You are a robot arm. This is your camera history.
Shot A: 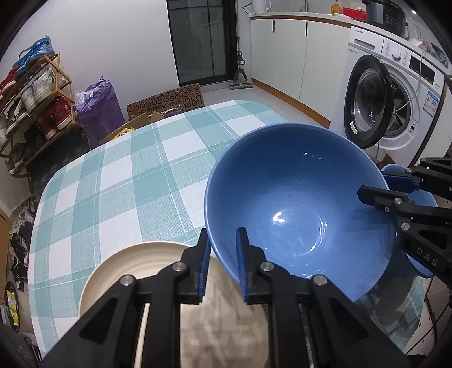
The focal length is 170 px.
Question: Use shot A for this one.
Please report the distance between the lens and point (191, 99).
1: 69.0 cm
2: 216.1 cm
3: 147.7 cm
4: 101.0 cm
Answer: 4

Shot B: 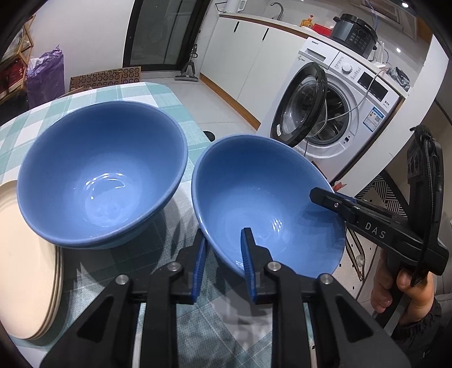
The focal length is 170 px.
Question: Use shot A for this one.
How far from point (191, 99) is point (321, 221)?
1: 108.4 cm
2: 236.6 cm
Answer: 1

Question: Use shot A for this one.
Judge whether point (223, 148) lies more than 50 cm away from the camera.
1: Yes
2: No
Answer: 2

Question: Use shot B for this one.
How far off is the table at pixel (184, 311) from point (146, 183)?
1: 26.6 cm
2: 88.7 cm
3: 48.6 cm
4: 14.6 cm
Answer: 4

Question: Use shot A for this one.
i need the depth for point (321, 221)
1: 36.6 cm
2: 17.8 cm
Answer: 2

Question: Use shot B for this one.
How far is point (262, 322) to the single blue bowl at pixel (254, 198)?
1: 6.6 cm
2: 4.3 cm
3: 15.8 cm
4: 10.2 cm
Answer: 3

